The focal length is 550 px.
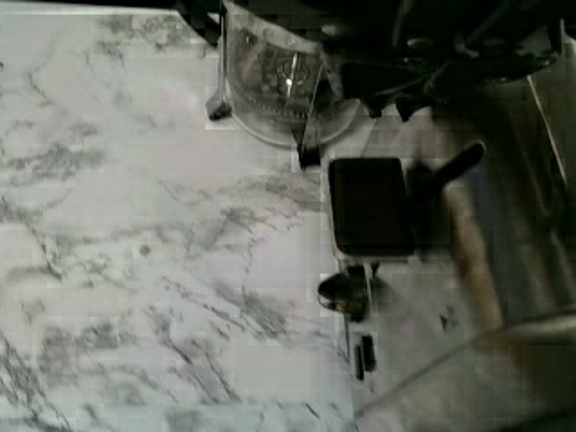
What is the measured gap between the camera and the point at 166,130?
36.0 centimetres

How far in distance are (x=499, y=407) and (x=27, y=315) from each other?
0.786ft

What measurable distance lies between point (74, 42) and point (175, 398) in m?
0.253

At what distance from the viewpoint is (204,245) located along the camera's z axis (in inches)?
12.81

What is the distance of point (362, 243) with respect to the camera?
0.182m

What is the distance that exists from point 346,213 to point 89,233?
0.190 meters

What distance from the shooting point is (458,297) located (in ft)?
0.538

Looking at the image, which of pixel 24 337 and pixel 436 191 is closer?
pixel 436 191

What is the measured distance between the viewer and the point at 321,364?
300mm

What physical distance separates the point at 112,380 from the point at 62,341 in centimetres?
3.4

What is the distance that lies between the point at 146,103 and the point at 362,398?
0.767 ft

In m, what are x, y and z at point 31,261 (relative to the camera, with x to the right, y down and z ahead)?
(-0.141, 0.025, 0.308)

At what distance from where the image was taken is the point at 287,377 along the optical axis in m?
0.295

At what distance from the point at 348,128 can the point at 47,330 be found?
0.714 feet

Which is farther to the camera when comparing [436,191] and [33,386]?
[33,386]

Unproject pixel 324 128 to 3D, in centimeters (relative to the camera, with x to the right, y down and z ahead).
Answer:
(2.3, -5.5, 34.6)

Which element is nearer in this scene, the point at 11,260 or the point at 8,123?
the point at 11,260

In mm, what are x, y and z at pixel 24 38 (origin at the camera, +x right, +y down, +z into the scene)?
(-180, -121, 382)

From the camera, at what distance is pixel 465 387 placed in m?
0.165

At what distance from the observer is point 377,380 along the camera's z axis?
230mm

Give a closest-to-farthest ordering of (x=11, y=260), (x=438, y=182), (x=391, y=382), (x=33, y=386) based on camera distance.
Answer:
(x=438, y=182), (x=391, y=382), (x=33, y=386), (x=11, y=260)

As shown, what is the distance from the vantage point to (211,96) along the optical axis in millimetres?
377

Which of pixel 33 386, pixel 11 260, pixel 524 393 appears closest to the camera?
pixel 524 393
